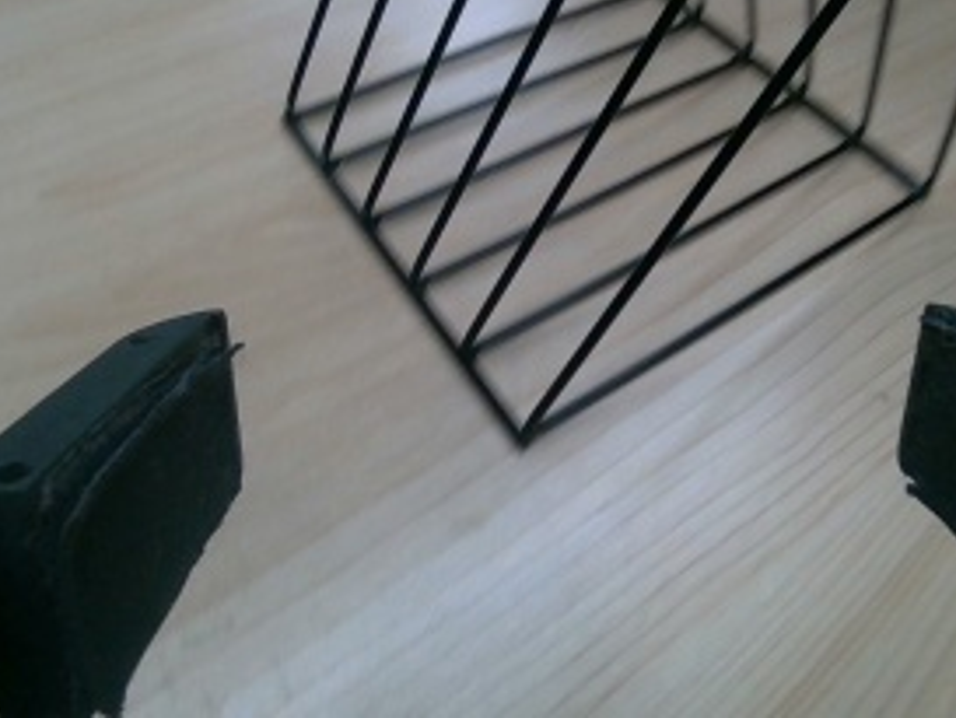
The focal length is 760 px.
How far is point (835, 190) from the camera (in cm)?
28.9
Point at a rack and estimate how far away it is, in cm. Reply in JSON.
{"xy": [733, 8], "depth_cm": 35.6}
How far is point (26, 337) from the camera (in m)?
0.231
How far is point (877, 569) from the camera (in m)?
0.204
